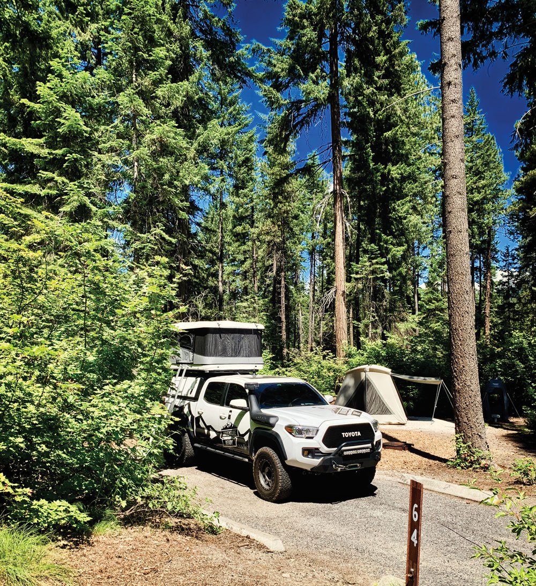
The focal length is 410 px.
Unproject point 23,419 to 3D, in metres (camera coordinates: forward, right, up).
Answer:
(4.05, -2.40, -1.24)

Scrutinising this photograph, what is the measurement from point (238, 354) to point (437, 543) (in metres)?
5.89

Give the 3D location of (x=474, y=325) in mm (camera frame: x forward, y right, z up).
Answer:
(8500, 4248, -668)

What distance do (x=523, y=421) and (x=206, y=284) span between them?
68.9 feet

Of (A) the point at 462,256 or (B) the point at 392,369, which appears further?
(B) the point at 392,369

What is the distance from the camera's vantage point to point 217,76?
61.8ft

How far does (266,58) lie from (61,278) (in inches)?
655

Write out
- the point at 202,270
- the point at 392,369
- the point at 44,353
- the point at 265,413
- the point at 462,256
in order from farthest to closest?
the point at 202,270 → the point at 392,369 → the point at 462,256 → the point at 265,413 → the point at 44,353

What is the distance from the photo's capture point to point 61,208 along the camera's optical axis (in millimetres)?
13391

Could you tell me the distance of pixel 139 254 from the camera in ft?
46.0

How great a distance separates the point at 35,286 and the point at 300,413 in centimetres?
436

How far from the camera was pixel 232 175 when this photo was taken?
22828mm

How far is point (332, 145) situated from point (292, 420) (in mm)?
12599

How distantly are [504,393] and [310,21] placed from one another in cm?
1573

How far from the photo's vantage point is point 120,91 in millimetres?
15133

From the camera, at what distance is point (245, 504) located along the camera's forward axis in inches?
257

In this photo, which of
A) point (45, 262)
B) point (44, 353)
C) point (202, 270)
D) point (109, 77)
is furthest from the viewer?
point (202, 270)

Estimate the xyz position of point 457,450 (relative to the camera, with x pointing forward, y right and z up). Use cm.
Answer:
(825, 379, -315)

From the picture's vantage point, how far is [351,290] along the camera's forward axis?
23.9m

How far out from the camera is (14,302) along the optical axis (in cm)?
492

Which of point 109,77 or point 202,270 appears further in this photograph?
point 202,270

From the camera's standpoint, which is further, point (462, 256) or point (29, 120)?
point (29, 120)

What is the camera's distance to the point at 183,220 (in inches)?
678
